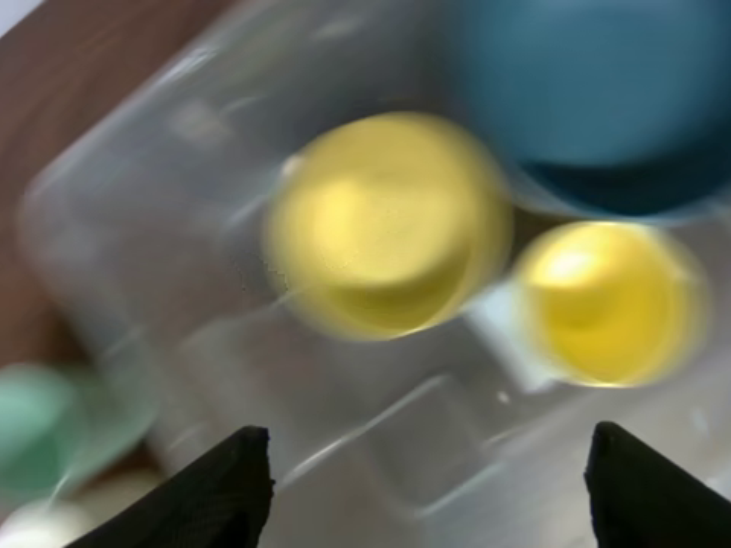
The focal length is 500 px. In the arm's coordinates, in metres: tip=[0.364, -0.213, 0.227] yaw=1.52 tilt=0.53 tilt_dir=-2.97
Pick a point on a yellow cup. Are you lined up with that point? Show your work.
Yellow cup: at (608, 279)
Spot straight below the gripper: (461, 348)
Offset right in the image ≈ 0.083 m
Offset up in the image ≈ 0.043 m
Image right, in the arm's axes = (cos(yaw), sin(yaw)) = (cos(1.52), sin(1.52)) = (0.051, 0.999)
Image up, in the arm's axes = (-sin(yaw), cos(yaw)) = (-0.999, 0.051)
Move = offset right × image right + offset up × image up = 0.083 × (0.051, 0.999) + 0.043 × (-0.999, 0.051) = (-0.039, 0.085) m
Goal = tip + move = (0.364, -0.213) + (-0.039, 0.085) = (0.325, -0.128) m
Distance to move = √((-0.039)² + 0.085²) = 0.094 m
Lined up (within 0.02 m)? 0.094 ≥ 0.02, so no
